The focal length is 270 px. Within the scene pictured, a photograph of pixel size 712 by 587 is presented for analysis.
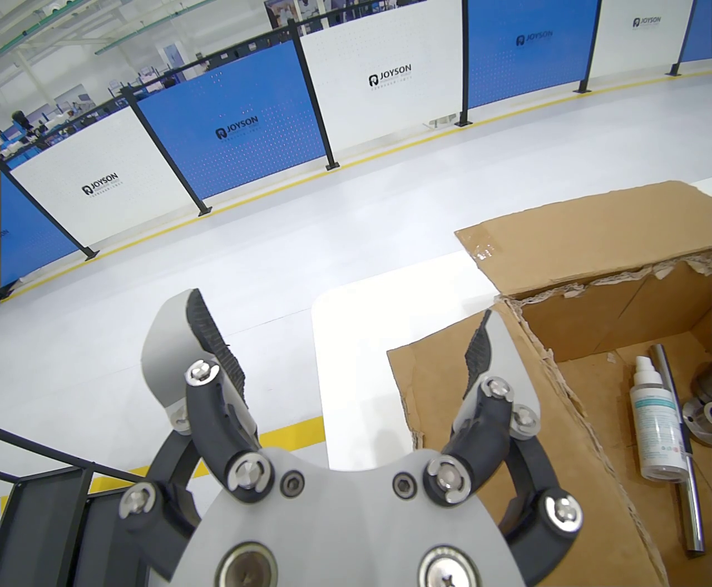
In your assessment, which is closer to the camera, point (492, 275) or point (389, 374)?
point (492, 275)

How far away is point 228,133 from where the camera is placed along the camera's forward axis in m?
2.331

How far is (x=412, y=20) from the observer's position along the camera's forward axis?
6.663 feet

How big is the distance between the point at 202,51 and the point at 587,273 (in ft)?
13.547

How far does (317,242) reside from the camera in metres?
1.861

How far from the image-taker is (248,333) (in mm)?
1461

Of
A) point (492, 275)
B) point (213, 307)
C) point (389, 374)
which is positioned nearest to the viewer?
point (492, 275)

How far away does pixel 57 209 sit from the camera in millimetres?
2411

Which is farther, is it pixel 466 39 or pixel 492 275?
pixel 466 39

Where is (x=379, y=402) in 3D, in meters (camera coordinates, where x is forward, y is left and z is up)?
(0.360, -0.047, -0.139)

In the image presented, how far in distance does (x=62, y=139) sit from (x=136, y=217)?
84.1 cm

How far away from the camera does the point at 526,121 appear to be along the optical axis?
2.417 m

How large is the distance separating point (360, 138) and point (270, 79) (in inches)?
36.34

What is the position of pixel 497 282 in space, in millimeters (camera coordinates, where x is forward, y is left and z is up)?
(244, -141, 16)

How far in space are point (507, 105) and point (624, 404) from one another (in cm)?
350.8

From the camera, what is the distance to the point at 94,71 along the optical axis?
8.493 ft

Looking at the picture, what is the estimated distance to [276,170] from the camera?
2.620 metres

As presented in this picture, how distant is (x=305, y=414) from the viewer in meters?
1.107

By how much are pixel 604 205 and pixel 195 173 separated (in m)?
3.014

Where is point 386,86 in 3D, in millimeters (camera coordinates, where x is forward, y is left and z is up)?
(2323, -373, 1917)

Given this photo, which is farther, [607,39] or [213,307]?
[607,39]

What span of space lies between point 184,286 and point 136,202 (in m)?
1.425

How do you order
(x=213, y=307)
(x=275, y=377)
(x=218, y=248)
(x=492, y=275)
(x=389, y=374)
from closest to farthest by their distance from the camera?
(x=492, y=275), (x=389, y=374), (x=275, y=377), (x=213, y=307), (x=218, y=248)
